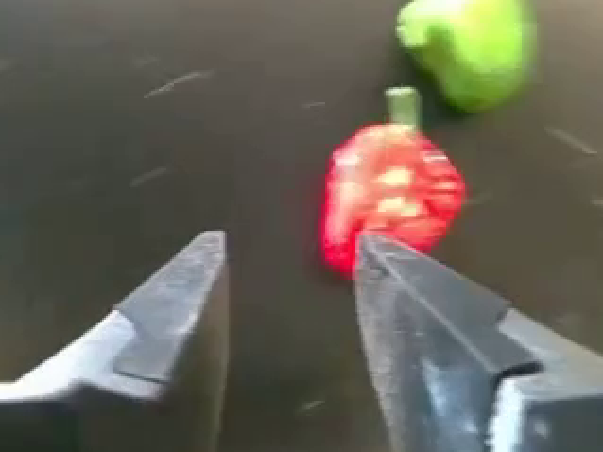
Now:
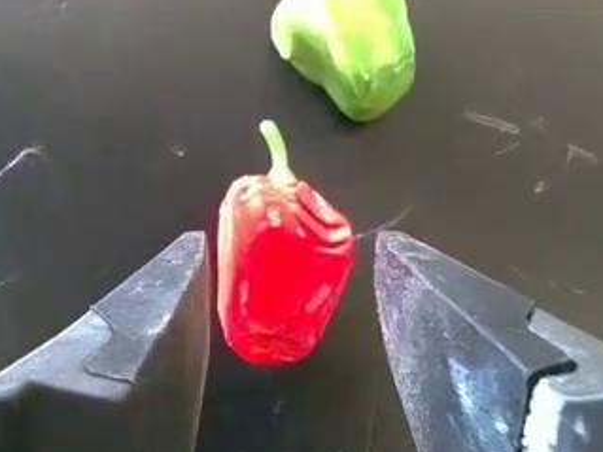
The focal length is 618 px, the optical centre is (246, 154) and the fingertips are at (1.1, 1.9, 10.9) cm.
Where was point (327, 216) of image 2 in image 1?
[440, 170]
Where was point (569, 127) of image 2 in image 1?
out of view
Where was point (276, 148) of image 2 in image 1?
[403, 110]
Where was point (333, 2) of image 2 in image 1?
[469, 6]
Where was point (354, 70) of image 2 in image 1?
[476, 64]
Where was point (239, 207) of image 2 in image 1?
[361, 150]
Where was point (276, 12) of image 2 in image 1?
[406, 9]
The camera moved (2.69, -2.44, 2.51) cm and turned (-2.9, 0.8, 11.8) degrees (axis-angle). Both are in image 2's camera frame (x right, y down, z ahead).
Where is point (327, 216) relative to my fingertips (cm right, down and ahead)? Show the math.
Match in image 1: (440, 170)
Lens distortion: small
Without the rotation = (440, 170) rotated by (2.9, -0.8, -11.8) degrees = (427, 100)
Disparity in y = 100 - 216 = -116 px
Pixels from centre = 100 - 154 = -54 px
Depth = (focal length · move down - pixels from centre · move ahead) / disparity = (618 · (-2.44) - (-54) · 2.51) / (-116) = (-1507.92 - (-135.54)) / (-116) = -1372.38 / (-116) = 11.8 cm
Right of the camera = (x - centre x) · depth / focal length = (327 - 246) · 11.8 / 618 = 1.5 cm
Down from the camera = (y - centre y) · depth / focal length = (216 - 154) · 11.8 / 618 = 1.2 cm
From the fingertips = (right, down, depth) - fingertips = (1.5, 1.2, 11.8) - (1.1, 1.9, 10.9) = (0.4, -0.7, 0.9) cm
Is that point where the fingertips would close? maybe
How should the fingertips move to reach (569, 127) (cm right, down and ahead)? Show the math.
Match in image 1: out of view, so can't triangulate
Depth ≈ 15.5 cm
Right of the camera = (x - centre x) · depth / focal length = (569 - 246) · 15.5 / 618 = 8.1 cm
Down from the camera = (y - centre y) · depth / focal length = (127 - 154) · 15.5 / 618 = -0.7 cm
From the fingertips = (right, down, depth) - fingertips = (8.1, -0.7, 15.5) - (1.1, 1.9, 10.9) = (7.0, -2.6, 4.6) cm
Is that point where the fingertips would close? no
